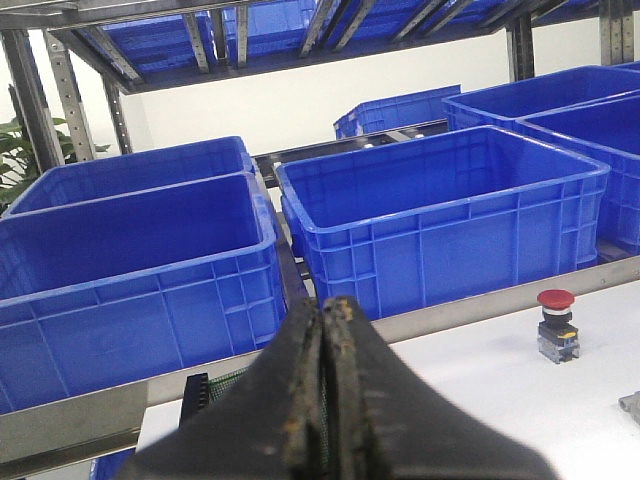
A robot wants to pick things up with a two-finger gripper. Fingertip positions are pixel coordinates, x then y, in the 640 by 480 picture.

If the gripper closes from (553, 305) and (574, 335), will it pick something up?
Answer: Yes

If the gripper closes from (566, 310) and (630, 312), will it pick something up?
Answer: No

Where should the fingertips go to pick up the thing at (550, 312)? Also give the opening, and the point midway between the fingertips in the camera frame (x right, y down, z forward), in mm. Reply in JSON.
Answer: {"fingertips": [[528, 319], [586, 321]], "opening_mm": 59, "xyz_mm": [271, 118, 567]}

